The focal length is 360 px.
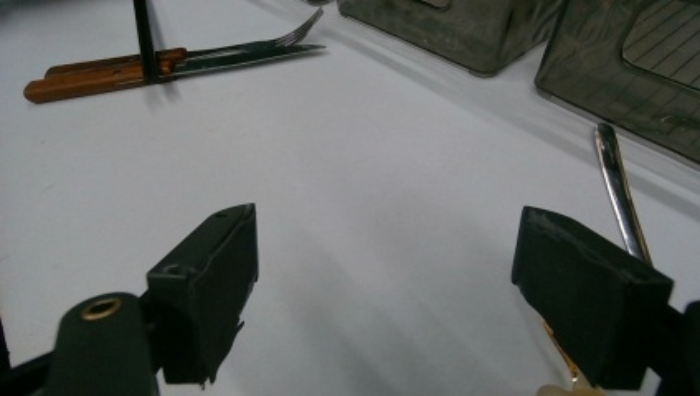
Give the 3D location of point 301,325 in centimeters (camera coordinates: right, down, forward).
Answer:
(-1.8, 4.7, 13.2)

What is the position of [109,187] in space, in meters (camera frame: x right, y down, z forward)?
(-0.127, -0.006, 0.188)

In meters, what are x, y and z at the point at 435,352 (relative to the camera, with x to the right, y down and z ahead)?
(0.029, 0.053, 0.122)

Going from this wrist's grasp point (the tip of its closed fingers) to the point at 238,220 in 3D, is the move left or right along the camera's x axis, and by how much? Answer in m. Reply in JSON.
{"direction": "left", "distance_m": 0.035}

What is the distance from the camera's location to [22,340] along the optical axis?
0.137 meters

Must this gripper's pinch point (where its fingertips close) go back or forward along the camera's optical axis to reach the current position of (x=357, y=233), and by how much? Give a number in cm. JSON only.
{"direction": "forward", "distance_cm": 4.4}

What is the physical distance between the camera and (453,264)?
14.3 centimetres

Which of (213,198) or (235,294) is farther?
(213,198)

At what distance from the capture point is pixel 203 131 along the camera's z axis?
211 millimetres

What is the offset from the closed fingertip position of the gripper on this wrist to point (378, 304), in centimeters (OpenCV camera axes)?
(0.2, 3.4, 2.3)

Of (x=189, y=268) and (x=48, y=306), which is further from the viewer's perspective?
(x=48, y=306)

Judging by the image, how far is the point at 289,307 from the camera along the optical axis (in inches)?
5.40

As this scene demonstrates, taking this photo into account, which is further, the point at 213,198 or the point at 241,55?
the point at 241,55

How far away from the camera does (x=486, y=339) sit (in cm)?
12.4

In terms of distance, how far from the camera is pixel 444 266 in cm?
14.3

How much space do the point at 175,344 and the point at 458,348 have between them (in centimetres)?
9.4

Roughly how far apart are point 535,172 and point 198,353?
0.161 metres

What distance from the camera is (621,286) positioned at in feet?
0.207

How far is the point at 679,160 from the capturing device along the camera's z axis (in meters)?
0.167

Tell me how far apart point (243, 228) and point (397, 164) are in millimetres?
111

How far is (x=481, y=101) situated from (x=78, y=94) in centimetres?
26.5

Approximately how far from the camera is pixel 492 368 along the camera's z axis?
0.118 metres

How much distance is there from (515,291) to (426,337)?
3.9cm

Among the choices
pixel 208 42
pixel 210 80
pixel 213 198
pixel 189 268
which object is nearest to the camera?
pixel 189 268

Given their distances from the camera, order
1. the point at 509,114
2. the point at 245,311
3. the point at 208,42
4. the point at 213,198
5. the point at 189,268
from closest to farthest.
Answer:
the point at 189,268, the point at 245,311, the point at 213,198, the point at 509,114, the point at 208,42

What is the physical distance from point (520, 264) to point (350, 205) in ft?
0.282

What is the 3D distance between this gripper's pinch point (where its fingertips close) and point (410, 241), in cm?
4.4
